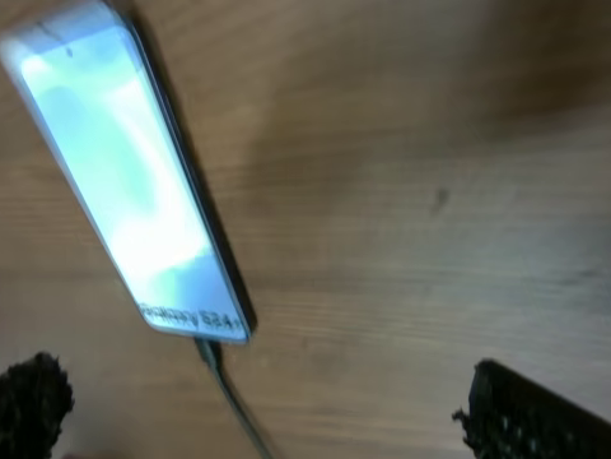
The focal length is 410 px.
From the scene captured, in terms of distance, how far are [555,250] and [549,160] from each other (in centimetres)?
3.3

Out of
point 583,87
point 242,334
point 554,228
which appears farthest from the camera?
point 242,334

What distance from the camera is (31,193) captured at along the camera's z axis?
22.7cm

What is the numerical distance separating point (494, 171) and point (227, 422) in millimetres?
242

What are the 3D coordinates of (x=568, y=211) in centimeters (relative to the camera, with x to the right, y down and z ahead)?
(8.2, -0.6, 13.5)

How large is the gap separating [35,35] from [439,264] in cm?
19.1

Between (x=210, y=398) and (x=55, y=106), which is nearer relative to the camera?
(x=55, y=106)

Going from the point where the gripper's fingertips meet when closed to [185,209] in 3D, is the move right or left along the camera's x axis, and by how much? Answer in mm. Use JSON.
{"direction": "left", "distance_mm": 46}

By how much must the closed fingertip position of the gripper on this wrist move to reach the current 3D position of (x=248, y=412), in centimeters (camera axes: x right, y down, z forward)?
(-2.9, 8.5, 17.2)

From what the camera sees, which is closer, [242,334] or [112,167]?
[112,167]

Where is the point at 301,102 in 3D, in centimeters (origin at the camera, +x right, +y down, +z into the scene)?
(-0.2, -4.5, 14.5)

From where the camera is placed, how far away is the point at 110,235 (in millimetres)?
208

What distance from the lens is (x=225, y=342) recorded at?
23.4 cm

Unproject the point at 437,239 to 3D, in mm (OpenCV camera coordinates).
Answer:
(48, 4, 155)

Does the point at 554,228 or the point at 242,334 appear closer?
the point at 554,228

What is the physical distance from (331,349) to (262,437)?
4.56 inches

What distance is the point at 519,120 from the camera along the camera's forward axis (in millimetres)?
126

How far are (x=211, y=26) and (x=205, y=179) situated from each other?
62 mm

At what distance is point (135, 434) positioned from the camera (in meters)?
0.36

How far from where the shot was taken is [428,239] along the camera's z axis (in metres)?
0.16

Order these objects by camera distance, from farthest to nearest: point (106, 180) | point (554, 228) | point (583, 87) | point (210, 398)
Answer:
point (210, 398), point (106, 180), point (554, 228), point (583, 87)

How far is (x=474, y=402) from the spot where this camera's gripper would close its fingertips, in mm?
47

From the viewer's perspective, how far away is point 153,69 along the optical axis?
15.7cm

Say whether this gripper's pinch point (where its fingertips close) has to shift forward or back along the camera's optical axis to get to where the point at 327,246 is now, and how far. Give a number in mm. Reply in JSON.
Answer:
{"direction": "forward", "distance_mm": 80}

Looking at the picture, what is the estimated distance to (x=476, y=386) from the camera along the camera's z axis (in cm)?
9.7

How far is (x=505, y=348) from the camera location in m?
0.17

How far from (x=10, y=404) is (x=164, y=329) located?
17.5 cm
